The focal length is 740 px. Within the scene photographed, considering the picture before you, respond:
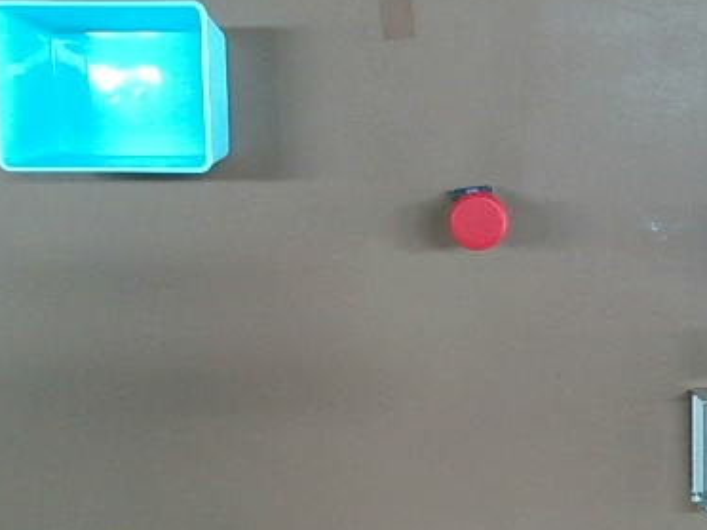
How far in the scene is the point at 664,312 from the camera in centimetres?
54.7

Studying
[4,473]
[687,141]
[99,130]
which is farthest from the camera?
[4,473]

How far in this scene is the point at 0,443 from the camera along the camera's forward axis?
62.0 cm

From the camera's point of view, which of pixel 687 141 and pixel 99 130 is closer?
pixel 687 141

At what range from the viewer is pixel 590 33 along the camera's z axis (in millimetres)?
520

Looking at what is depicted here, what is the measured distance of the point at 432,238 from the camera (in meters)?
0.556

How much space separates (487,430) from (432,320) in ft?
0.330

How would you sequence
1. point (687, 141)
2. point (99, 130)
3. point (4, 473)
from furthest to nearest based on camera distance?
point (4, 473)
point (99, 130)
point (687, 141)

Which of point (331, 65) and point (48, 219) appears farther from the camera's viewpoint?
point (48, 219)

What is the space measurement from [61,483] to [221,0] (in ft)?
1.329

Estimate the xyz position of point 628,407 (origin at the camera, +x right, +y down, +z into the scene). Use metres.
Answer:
(0.217, 0.113, 0.562)

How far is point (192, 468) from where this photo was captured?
23.88 inches

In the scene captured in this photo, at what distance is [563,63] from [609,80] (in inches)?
1.40

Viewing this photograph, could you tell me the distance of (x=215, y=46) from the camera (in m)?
0.510

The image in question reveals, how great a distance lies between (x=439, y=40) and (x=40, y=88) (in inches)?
11.28

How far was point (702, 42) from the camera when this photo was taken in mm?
513

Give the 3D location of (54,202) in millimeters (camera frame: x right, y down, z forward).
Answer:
(-226, -47, 581)

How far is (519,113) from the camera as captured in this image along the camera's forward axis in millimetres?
535

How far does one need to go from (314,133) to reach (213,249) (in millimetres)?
118

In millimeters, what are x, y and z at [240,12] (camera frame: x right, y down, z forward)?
(-80, -182, 544)

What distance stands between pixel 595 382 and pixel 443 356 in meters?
0.121

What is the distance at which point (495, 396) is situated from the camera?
571mm

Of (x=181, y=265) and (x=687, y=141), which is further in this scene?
(x=181, y=265)
